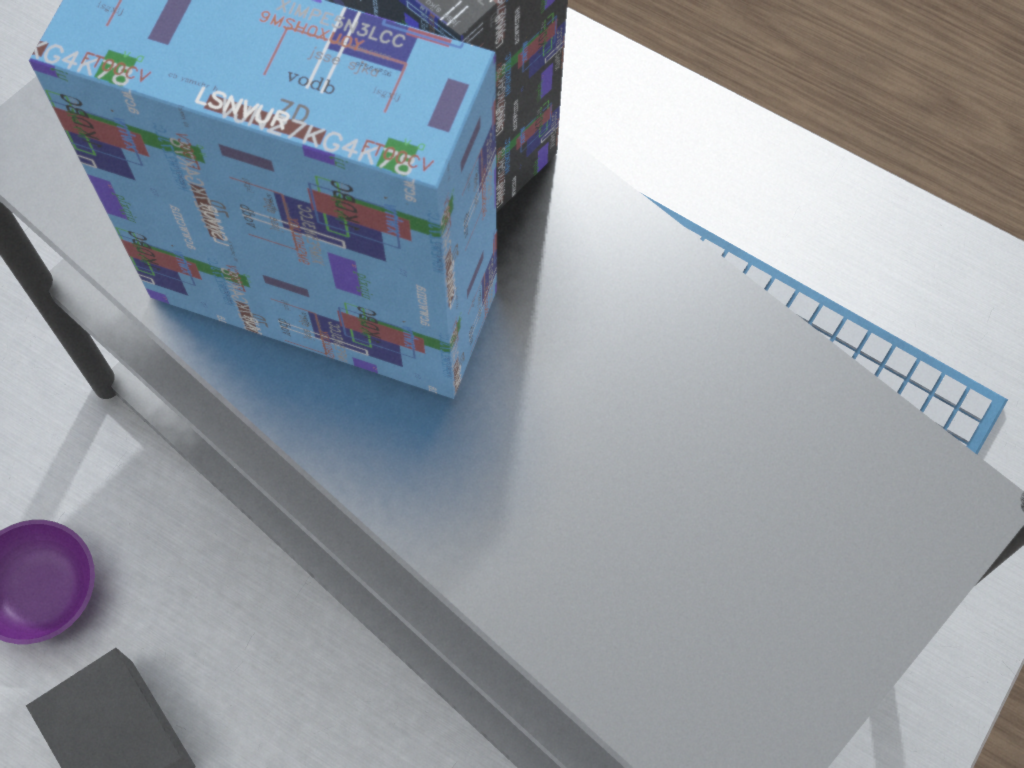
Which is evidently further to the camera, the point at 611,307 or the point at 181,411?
the point at 181,411

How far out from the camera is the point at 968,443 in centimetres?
99.5

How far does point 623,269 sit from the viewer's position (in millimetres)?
706

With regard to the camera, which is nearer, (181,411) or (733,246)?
(181,411)

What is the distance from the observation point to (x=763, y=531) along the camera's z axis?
65.8 cm

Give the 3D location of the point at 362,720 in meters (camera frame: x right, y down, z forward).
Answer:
(-0.095, 0.213, 0.938)

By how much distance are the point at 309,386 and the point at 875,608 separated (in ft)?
0.89

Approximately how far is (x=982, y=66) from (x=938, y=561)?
4.518 feet

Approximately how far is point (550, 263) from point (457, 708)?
0.34 m

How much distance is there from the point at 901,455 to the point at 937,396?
14.00 inches

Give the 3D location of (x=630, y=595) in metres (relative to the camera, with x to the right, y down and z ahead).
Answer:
(0.052, 0.092, 0.647)

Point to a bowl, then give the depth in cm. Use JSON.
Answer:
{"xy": [42, 580], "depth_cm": 96.6}

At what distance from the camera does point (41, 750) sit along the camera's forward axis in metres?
0.93

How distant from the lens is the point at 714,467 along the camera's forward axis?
66.9 centimetres

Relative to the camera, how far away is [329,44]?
52.0cm

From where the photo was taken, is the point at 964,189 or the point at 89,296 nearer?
the point at 89,296

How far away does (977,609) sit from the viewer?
0.97m

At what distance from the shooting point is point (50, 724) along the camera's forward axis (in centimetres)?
89.0
